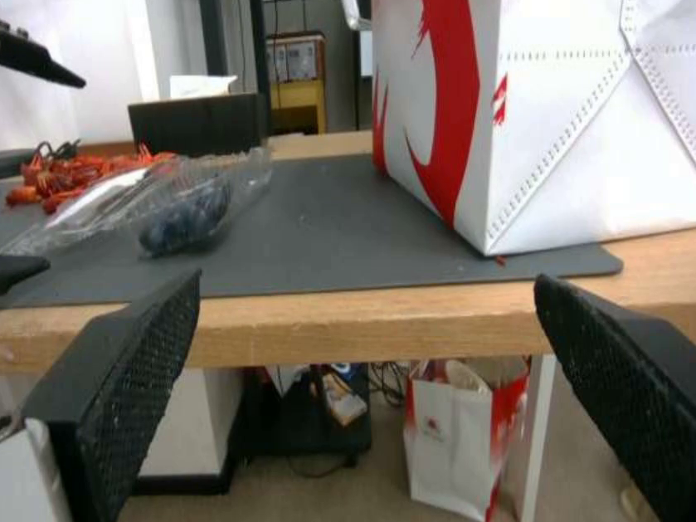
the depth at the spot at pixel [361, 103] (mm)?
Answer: 2638 millimeters
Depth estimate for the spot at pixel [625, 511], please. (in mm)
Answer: 1059 millimeters
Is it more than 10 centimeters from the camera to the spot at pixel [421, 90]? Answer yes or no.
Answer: Yes
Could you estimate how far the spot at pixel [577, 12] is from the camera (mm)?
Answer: 248 millimeters
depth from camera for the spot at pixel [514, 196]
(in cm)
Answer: 26.7 centimeters
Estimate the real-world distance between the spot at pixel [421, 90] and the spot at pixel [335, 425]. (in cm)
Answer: 104.1 centimeters
